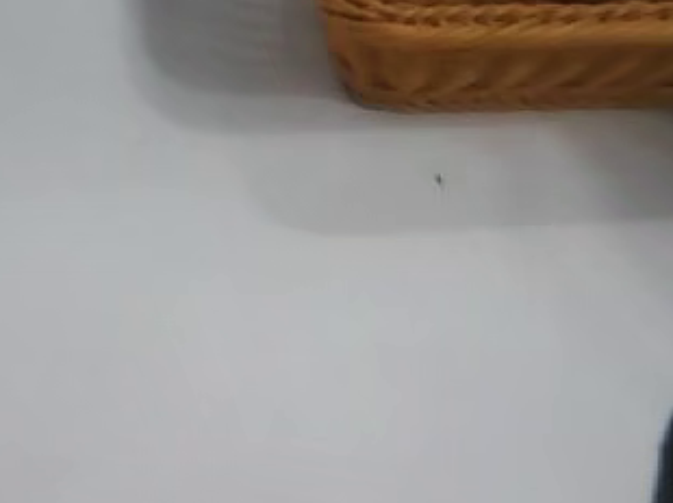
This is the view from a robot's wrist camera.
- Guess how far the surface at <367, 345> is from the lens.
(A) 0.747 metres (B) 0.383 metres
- B
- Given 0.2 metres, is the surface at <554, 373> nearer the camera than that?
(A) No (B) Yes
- A
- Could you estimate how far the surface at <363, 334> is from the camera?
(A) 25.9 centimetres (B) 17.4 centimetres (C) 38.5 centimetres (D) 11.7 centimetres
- C
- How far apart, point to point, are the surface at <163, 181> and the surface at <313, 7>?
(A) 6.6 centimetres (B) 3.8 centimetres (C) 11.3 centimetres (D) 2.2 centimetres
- C
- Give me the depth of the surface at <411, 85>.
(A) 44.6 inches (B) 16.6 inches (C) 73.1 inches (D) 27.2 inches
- B
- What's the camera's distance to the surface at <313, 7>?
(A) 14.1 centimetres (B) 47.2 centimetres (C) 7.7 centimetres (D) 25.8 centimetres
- B
